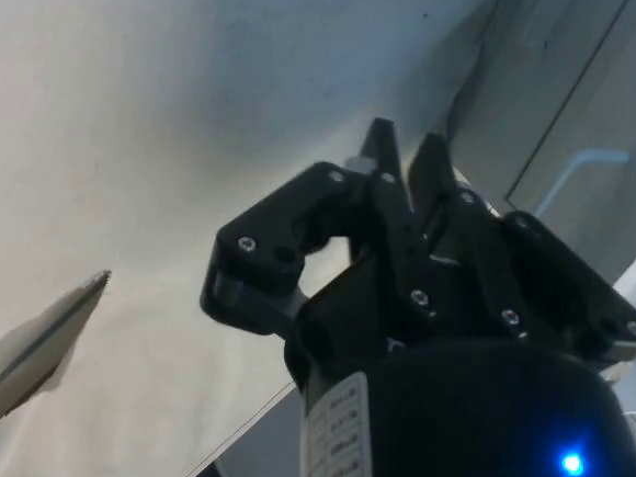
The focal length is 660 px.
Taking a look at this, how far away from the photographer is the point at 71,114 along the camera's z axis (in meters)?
0.398

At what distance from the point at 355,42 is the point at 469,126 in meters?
0.162

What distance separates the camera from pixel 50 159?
41.4 centimetres

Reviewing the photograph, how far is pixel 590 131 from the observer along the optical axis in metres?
0.484

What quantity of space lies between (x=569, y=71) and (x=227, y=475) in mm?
1380

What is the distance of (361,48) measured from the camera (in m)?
0.478

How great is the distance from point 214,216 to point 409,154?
18.8 centimetres

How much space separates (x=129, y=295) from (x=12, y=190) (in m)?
0.156

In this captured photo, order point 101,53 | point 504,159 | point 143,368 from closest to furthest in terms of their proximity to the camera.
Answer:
point 101,53 < point 504,159 < point 143,368

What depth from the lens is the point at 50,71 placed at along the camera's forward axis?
37.2 centimetres

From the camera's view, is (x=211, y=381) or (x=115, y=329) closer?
(x=115, y=329)

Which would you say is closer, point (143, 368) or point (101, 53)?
point (101, 53)

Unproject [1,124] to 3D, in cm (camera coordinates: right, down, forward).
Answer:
(-17.8, -6.4, 38.0)

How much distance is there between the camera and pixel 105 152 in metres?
0.432

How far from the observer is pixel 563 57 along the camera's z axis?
49.1cm

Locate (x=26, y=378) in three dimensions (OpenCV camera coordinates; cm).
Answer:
(-24.1, 11.7, 55.4)

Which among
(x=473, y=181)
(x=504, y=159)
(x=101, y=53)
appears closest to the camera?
(x=101, y=53)

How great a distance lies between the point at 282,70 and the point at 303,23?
35mm

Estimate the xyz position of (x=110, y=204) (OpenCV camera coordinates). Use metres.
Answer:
(-0.145, -0.024, 0.466)

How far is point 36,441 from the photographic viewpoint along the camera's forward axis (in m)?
0.639

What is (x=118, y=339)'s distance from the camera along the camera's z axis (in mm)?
587

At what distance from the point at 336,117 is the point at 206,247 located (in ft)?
0.499
